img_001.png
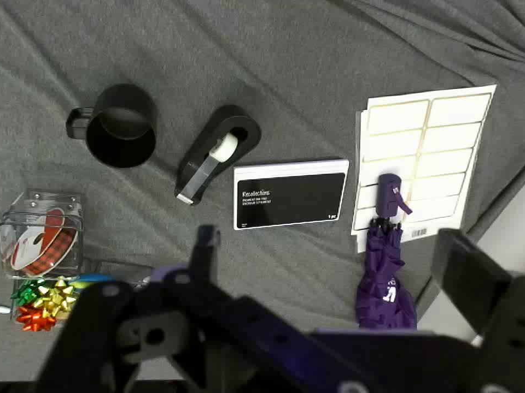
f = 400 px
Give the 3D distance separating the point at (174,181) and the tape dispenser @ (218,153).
9.8cm

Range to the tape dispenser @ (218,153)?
59.1cm

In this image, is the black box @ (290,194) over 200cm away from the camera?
Nope

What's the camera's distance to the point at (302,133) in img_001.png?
63.9cm

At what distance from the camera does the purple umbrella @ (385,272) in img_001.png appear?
81.5cm

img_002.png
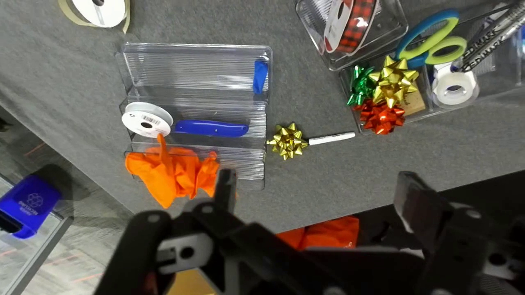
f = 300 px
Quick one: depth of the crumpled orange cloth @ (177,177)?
50.4cm

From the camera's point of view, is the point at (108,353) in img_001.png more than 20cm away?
Nope

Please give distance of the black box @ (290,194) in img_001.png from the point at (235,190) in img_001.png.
9.9cm

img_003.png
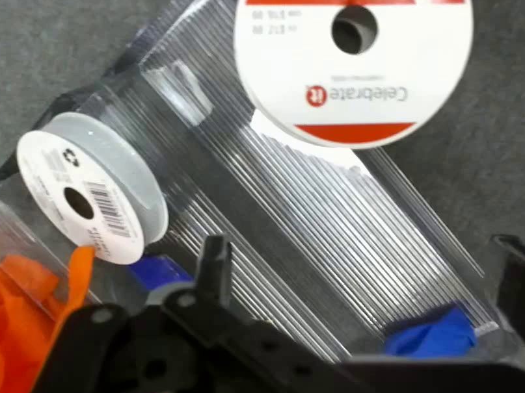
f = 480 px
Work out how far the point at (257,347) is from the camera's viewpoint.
9.0cm

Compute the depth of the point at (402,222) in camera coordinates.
26.8cm

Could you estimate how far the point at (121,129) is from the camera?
26.5cm

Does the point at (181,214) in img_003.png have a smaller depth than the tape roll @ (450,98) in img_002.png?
Yep

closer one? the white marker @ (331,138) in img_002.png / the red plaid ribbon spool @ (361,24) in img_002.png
The red plaid ribbon spool

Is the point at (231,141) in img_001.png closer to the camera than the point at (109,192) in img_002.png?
Yep

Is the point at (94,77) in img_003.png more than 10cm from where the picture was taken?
Yep

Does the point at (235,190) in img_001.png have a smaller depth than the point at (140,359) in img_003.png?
Nope

